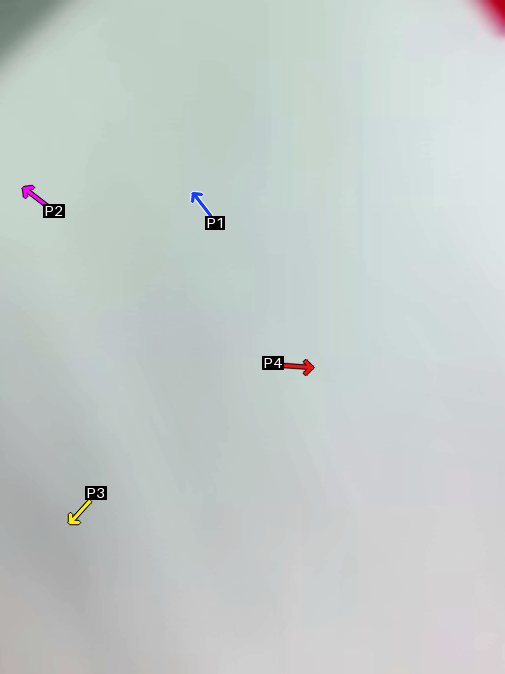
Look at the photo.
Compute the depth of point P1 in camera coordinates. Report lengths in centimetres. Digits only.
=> 43.4
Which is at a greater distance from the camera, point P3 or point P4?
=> point P3
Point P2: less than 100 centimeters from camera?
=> Yes
